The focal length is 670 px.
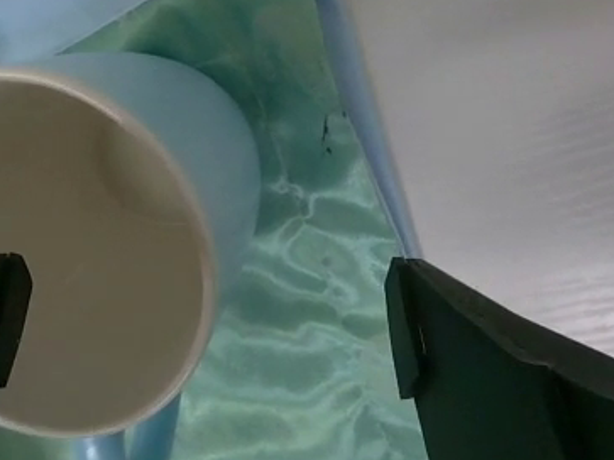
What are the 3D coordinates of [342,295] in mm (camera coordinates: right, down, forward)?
(12, 22, 232)

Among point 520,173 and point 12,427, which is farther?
point 520,173

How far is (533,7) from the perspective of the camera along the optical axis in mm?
197

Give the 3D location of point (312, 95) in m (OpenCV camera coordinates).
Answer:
(0.001, -0.042, 0.204)

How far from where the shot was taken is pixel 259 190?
0.701 feet

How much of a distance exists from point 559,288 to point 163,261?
0.419 feet

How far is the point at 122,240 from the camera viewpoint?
0.679 feet

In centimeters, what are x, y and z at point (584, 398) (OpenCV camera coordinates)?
(3.1, 1.9, 7.9)

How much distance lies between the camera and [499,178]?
21.6 centimetres

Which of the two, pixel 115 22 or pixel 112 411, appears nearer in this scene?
pixel 112 411

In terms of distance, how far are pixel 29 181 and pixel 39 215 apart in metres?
0.010

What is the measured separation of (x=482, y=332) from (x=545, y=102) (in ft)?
0.406

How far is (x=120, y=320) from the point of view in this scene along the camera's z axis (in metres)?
0.175

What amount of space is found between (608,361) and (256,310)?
154 millimetres

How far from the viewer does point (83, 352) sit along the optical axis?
0.536 ft

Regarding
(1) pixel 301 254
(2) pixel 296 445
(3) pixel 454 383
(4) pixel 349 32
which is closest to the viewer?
(3) pixel 454 383

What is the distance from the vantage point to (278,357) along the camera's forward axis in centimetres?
24.3

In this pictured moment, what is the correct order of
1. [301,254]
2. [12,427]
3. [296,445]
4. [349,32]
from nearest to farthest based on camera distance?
1. [12,427]
2. [349,32]
3. [301,254]
4. [296,445]

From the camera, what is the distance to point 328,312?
0.771ft

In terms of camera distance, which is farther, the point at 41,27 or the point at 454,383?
the point at 41,27

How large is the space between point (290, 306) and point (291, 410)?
41mm

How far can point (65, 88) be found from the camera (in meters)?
0.116

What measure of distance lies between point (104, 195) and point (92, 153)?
0.015 meters
